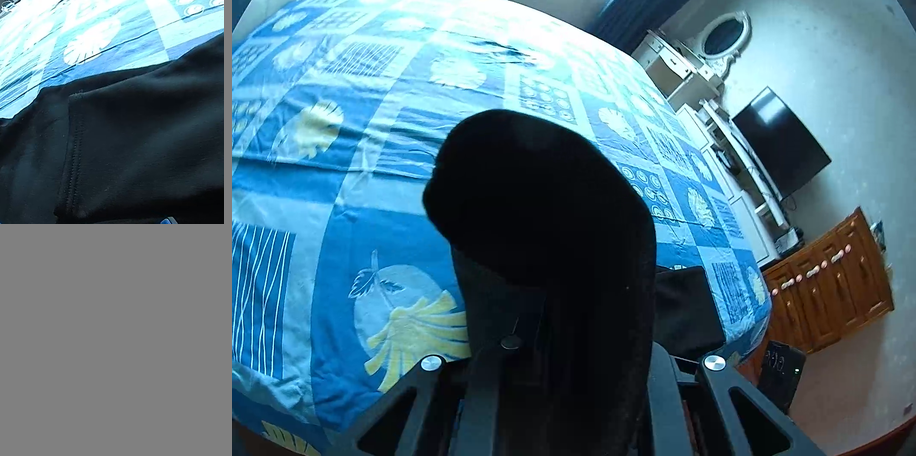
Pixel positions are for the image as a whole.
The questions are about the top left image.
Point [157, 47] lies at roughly two hundred eighty-one millimetres from the camera.
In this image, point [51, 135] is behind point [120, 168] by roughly ninety-three millimetres.
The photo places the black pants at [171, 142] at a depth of one hundred fifty millimetres.
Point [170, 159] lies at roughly one hundred forty-one millimetres from the camera.
